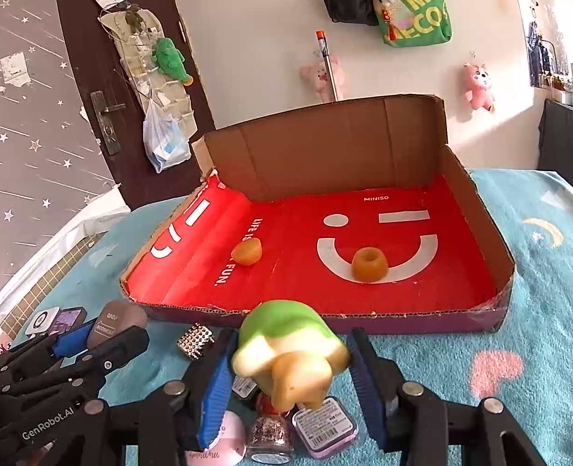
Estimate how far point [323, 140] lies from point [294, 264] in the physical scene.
19.1 cm

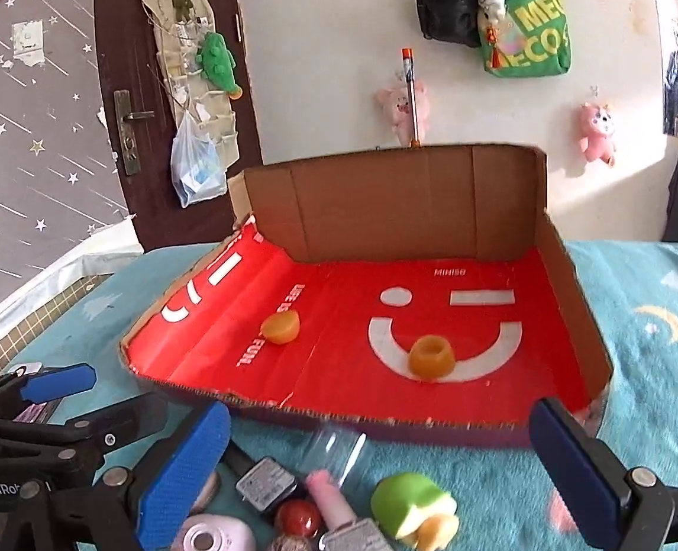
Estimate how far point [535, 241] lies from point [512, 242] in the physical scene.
2.7 cm

